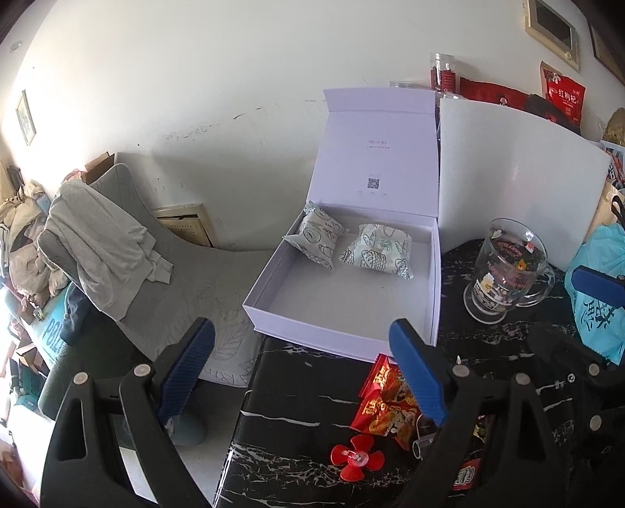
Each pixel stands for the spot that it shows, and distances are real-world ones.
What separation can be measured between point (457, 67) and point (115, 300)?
1.081 meters

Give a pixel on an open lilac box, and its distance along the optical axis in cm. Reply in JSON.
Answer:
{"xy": [342, 336], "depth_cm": 24.2}

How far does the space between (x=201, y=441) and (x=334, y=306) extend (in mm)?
931

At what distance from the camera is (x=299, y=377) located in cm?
26.5

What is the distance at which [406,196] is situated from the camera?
14.47 inches

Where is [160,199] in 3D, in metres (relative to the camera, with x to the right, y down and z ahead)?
(-0.613, -0.217, 0.832)

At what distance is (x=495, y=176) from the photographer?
281 mm

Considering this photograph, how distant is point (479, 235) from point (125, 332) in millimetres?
942

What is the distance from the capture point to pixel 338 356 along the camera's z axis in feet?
0.913

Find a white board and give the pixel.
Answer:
(517,185)

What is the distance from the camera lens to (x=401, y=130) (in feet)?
1.300

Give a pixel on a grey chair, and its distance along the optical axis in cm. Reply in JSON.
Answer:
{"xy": [185, 263], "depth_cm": 80.1}

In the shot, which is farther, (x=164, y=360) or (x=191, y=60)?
(x=191, y=60)

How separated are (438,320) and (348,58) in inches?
22.04

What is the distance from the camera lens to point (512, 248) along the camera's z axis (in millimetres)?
244

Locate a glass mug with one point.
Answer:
[505,273]

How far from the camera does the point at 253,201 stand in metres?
0.775

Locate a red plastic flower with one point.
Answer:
[356,457]

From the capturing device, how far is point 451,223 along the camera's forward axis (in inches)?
12.92

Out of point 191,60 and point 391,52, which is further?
point 191,60

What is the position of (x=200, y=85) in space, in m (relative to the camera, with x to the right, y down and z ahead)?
(-0.308, -0.472, 0.509)

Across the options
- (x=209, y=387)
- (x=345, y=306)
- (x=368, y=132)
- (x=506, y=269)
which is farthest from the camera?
(x=209, y=387)
